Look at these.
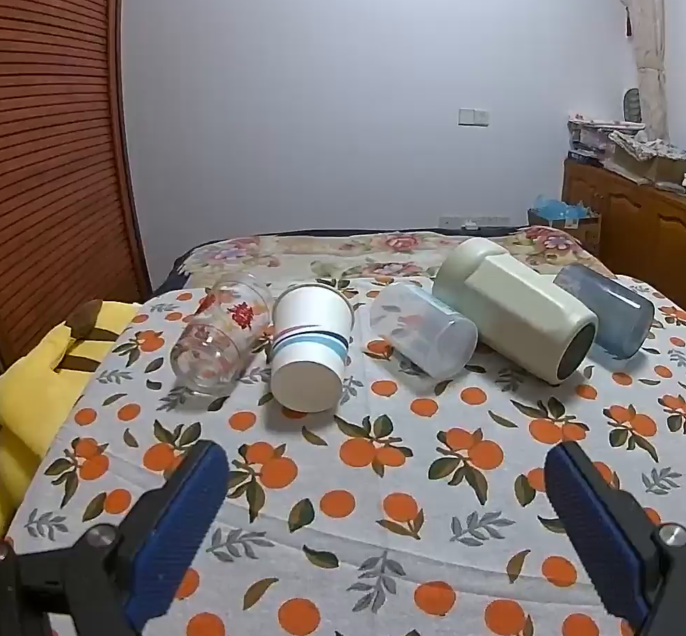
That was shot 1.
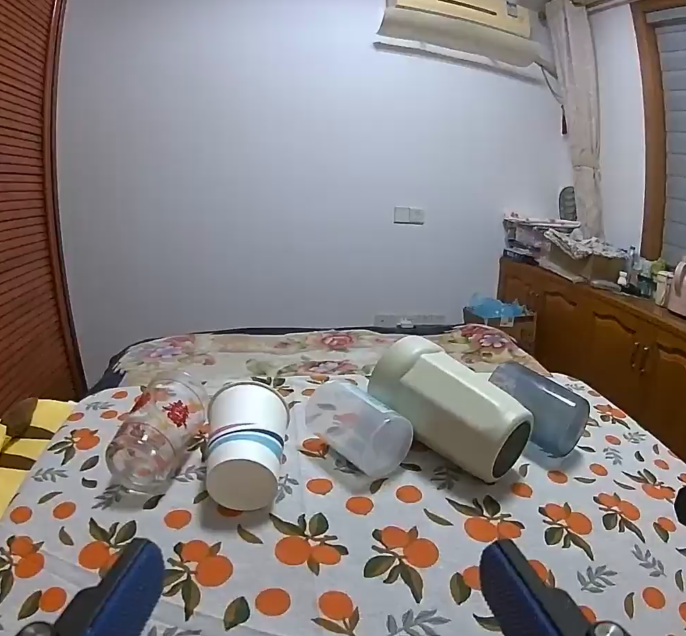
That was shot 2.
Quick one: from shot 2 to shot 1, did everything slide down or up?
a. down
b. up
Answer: b.
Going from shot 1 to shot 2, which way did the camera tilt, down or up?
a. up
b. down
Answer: a.
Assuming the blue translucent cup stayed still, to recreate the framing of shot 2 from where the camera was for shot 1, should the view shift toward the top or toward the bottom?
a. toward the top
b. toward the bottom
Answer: a.
